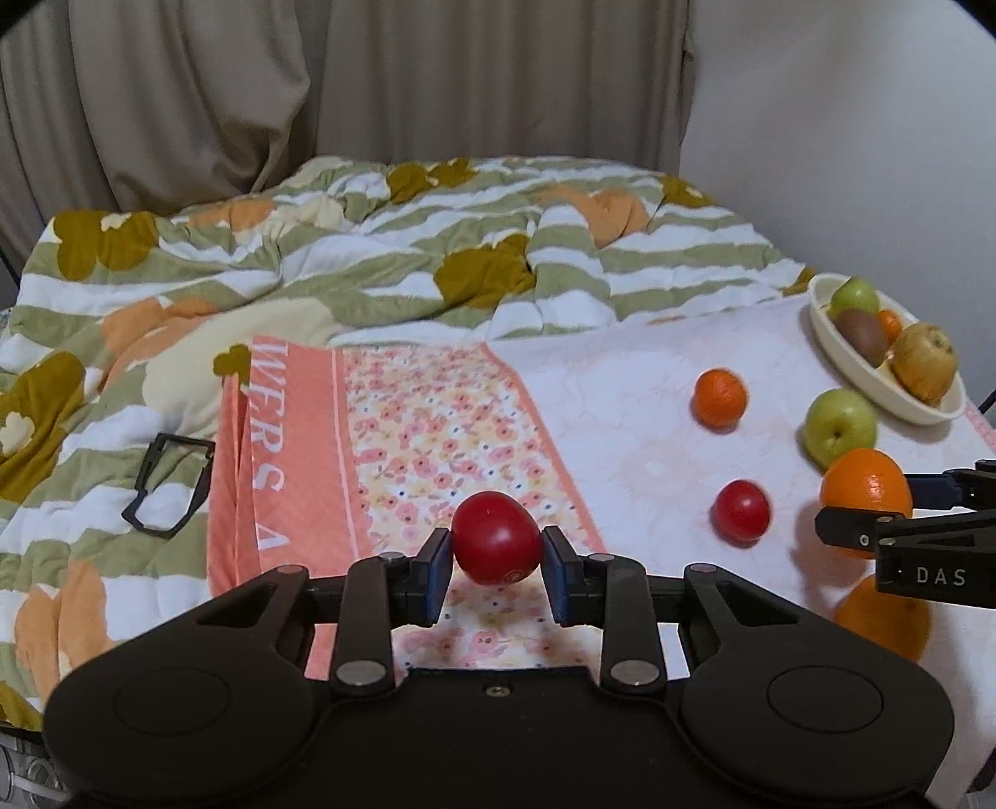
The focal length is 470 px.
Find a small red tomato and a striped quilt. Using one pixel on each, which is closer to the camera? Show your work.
Small red tomato: pixel (496, 537), depth ≈ 14.2 cm
Striped quilt: pixel (132, 315), depth ≈ 55.2 cm
Comparison: 14.2 < 55.2
Closer to the camera: small red tomato
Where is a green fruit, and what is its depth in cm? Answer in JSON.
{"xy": [856, 293], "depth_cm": 32.7}
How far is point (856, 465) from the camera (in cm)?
18.7
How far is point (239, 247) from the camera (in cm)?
70.5
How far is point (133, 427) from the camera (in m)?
0.460
